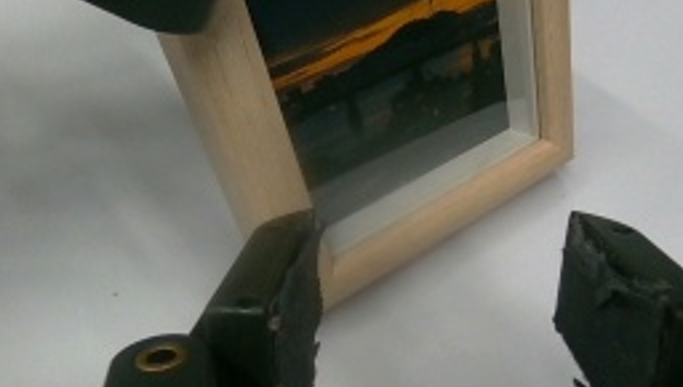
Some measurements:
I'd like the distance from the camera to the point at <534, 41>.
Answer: 18.4 centimeters
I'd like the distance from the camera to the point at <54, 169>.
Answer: 22.9 centimeters
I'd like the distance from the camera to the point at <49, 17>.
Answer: 29.5 centimeters
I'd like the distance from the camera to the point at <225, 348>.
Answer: 7.3 centimeters
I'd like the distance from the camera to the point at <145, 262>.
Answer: 20.1 centimeters
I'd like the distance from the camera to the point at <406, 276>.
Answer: 19.4 centimeters
